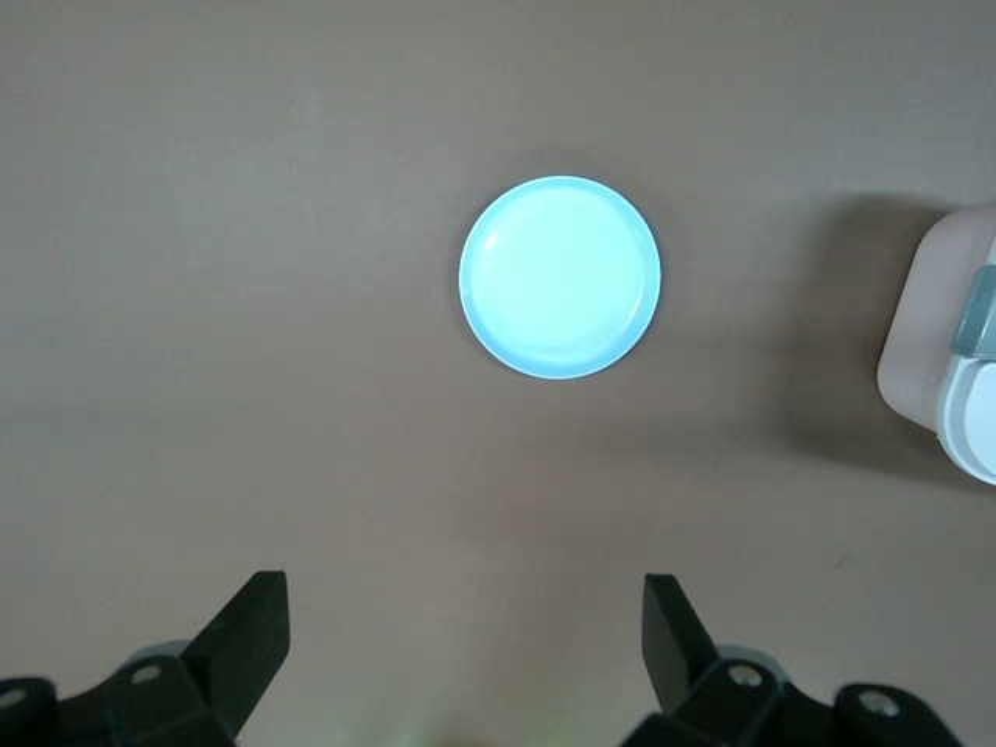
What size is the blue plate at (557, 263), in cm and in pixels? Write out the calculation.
Real span: about 18.7 cm
Edges: (488, 349), (632, 205)
Span in the image = sqrt((632 - 488)^2 + (349 - 205)^2) = 204 px
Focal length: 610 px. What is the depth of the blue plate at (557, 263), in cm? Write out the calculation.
Depth = focal length * real span / span in the image = 610 * 18.7 / 204 = 55.9 cm
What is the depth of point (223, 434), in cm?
62.3
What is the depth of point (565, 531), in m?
0.626
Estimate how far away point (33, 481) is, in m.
0.642
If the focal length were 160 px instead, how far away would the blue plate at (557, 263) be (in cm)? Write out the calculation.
Depth = focal length * real span / span in the image = 160 * 18.7 / 204 = 14.7 cm
